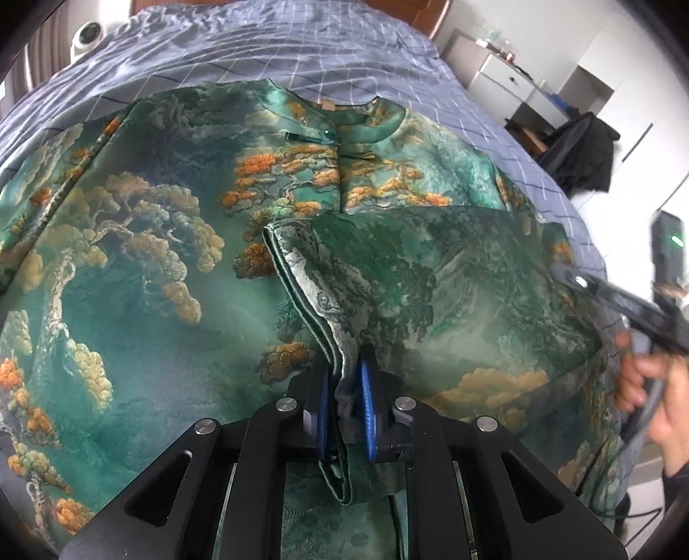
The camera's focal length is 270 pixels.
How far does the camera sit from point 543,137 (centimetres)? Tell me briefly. It's roughly 131.3 cm from the lens.
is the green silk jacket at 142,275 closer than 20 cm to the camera yes
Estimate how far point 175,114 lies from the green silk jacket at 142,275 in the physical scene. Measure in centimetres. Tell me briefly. 14.3 cm
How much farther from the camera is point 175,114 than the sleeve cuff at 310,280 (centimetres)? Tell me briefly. Close to 4.8 cm.
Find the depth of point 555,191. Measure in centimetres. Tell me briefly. 36.8 cm from the camera.
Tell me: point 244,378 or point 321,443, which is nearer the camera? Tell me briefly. Point 321,443 is closest.
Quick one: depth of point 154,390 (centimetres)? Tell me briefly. I'd say 8.0 cm.
